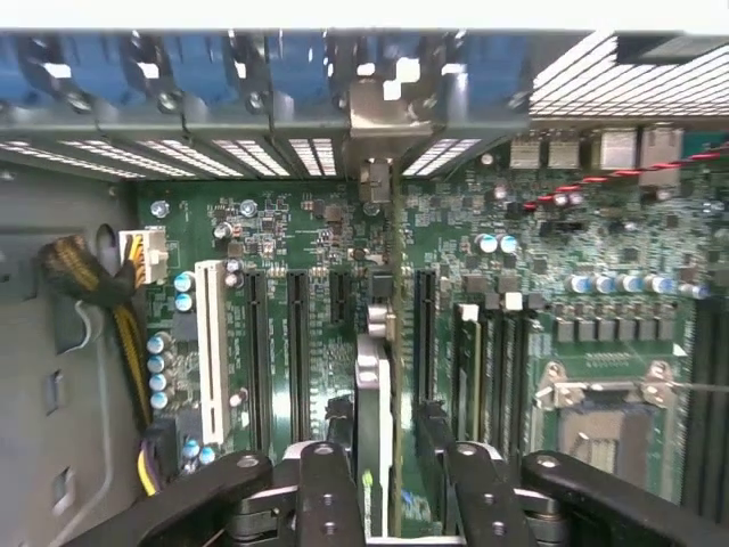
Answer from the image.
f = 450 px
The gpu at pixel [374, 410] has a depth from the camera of 15.5 centimeters.
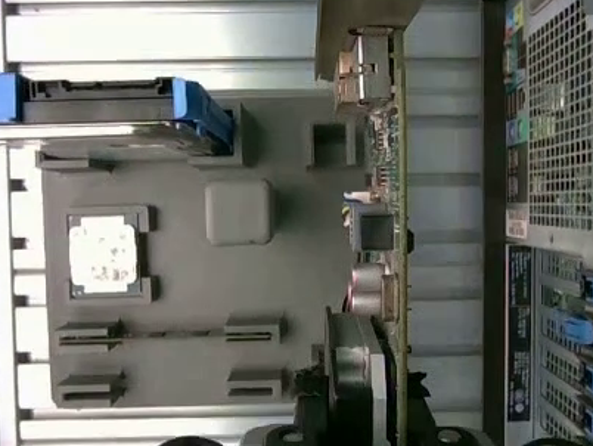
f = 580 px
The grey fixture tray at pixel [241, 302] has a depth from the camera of 40.1 centimeters.
